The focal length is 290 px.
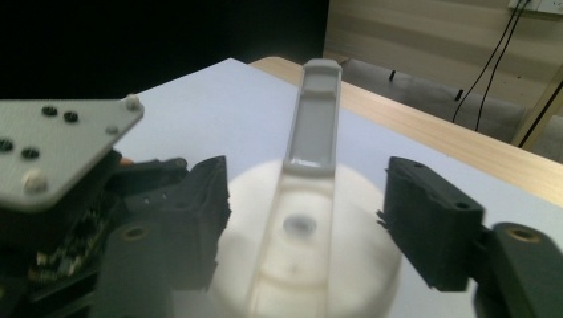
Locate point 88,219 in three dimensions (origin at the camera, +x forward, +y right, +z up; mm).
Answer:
(130, -87, -28)

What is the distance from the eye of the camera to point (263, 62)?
56.0 centimetres

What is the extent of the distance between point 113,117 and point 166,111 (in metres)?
0.30

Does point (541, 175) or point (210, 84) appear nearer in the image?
point (541, 175)

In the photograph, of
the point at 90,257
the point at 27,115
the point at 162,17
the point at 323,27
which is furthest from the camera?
the point at 323,27

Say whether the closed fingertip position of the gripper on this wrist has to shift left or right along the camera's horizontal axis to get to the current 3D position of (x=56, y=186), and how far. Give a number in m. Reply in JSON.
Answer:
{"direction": "left", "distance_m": 0.074}

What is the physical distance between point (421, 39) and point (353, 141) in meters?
1.16

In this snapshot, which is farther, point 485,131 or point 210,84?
point 485,131

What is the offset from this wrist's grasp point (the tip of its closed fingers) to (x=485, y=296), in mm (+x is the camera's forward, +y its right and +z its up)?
(-47, 38, -25)

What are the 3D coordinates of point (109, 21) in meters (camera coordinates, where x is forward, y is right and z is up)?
(0.624, -0.373, 0.299)

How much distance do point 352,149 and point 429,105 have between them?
5.081 feet

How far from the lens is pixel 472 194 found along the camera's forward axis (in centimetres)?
26.8

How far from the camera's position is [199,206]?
7.1 cm

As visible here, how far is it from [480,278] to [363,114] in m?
0.36

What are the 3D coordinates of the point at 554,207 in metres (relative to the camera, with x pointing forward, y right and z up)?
(0.255, 0.243, -0.043)

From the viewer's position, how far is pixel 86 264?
122mm

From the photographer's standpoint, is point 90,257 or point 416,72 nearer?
point 90,257

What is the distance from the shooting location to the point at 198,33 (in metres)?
0.80

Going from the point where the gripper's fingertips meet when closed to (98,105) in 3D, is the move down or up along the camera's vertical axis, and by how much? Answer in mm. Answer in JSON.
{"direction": "up", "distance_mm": 28}

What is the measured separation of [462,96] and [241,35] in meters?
1.43

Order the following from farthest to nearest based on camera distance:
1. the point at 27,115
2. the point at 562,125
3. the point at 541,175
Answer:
the point at 562,125 → the point at 541,175 → the point at 27,115

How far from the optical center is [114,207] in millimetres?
140

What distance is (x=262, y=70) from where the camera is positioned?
20.88 inches

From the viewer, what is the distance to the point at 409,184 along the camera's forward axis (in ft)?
0.28

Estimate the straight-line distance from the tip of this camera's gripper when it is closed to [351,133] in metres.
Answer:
0.25

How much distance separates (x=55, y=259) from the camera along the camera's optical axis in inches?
4.50

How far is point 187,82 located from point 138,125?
12.1 cm
